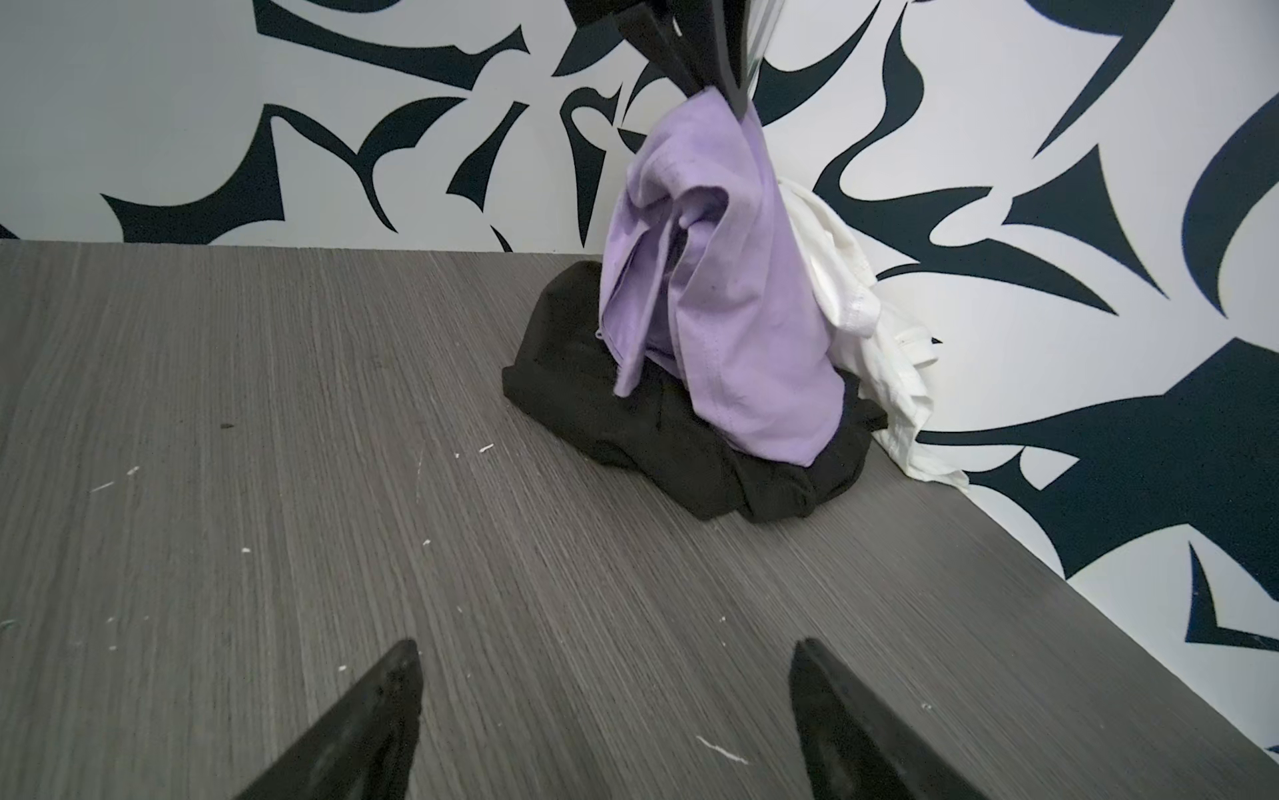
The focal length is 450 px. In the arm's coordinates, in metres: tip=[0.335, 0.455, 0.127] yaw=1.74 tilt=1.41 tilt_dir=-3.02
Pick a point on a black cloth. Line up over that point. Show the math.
Black cloth: pixel (624, 415)
Where the gripper would land: below the picture
Gap right in the picture ≈ 0.030 m
Gap up in the picture ≈ 0.176 m
Picture right, in the arm's axes = (cos(yaw), sin(yaw)) = (cos(1.74), sin(1.74)) = (-0.168, 0.986)
Picture up, in the arm's axes = (-sin(yaw), cos(yaw)) = (-0.986, -0.168)
Move = gap right · picture right + gap up · picture up = 0.030 · (-0.168, 0.986) + 0.176 · (-0.986, -0.168) = (-0.179, 0.000) m
Target = tip + move = (0.335, 0.455) + (-0.179, 0.000) = (0.156, 0.455) m
Distance to move = √((-0.179)² + 0.000²) = 0.179 m
Lined up to begin with (within 0.02 m)? 0.179 ≥ 0.02, so no
